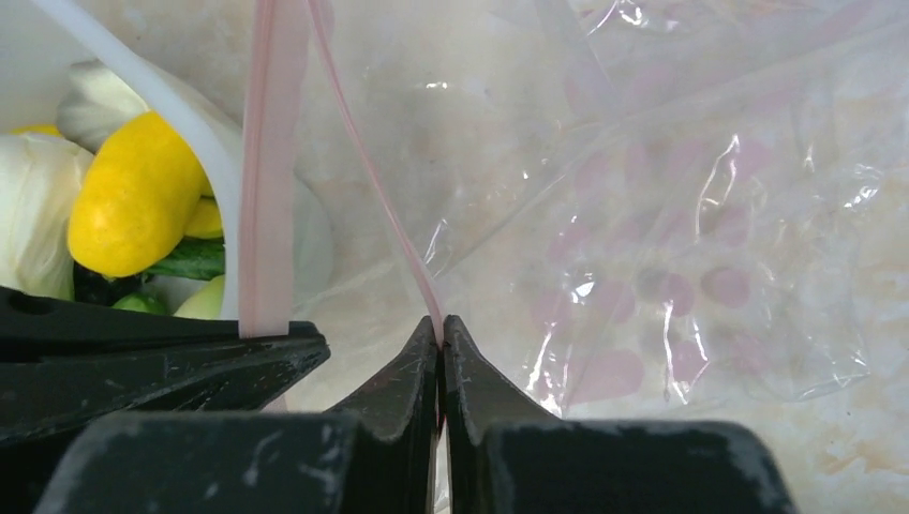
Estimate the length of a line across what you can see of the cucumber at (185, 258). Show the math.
Physical span ~ 2.8 cm
Opposite edges: (185, 277), (187, 237)
Apparent span = sqrt((187 - 185)**2 + (277 - 237)**2) = 40 px
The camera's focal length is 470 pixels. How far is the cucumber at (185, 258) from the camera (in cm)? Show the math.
Depth = focal length * physical span / apparent span = 470 * 2.8 / 40 = 32.9 cm
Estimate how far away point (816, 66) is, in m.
0.279
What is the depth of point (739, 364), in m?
0.294
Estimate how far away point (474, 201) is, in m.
0.321
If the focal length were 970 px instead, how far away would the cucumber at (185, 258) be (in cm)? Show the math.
Depth = focal length * physical span / apparent span = 970 * 2.8 / 40 = 67.9 cm
